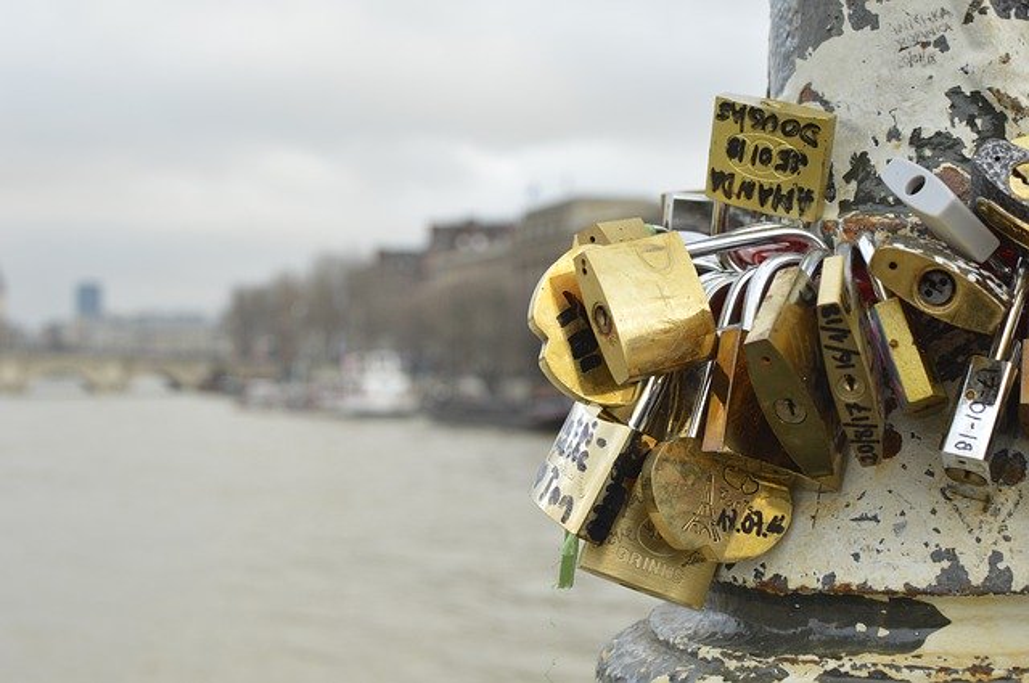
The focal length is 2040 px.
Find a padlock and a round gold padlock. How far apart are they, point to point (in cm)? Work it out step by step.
Padlock: pixel (656, 299), depth ~ 58.4 cm
Round gold padlock: pixel (713, 503), depth ~ 61.0 cm
Offset across the image ~ 6.3 cm
Depth offset = 61.0 - 58.4 = 2.6 cm
Total distance = sqrt(offset across the image**2 + depth offset**2) = sqrt(6.3**2 + 2.6**2) = 6.8 cm
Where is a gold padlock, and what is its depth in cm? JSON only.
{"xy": [795, 372], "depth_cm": 57.6}
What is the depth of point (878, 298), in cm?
58.5
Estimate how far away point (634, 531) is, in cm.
63.4
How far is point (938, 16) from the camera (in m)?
0.632
